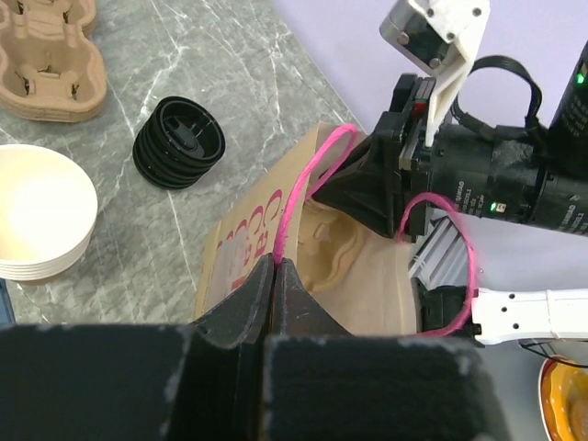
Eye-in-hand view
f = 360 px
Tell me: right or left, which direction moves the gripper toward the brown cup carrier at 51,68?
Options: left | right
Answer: left
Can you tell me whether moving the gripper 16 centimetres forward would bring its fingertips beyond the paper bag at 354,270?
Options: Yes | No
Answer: Yes
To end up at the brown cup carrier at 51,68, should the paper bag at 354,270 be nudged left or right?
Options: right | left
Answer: left
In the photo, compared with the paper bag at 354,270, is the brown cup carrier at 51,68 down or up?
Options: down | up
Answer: up
